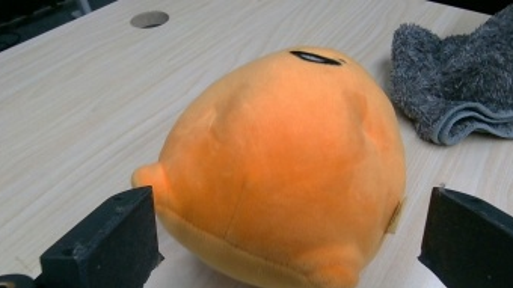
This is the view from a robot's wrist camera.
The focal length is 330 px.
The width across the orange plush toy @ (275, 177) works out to 105 mm.
